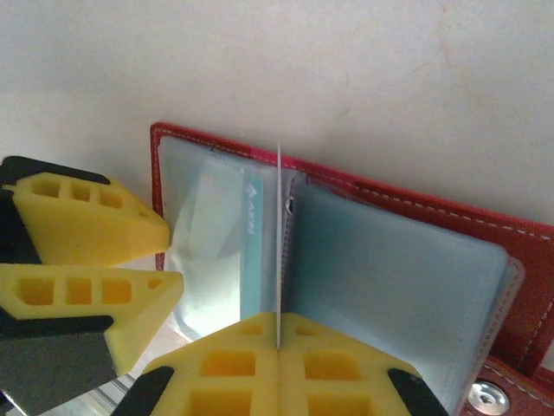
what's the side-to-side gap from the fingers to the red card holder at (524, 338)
Maybe 70mm right.
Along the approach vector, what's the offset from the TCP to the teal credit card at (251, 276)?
33mm more.
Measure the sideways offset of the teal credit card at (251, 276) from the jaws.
Roughly 11mm left.
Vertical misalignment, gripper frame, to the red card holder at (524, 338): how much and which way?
It's 5mm down.
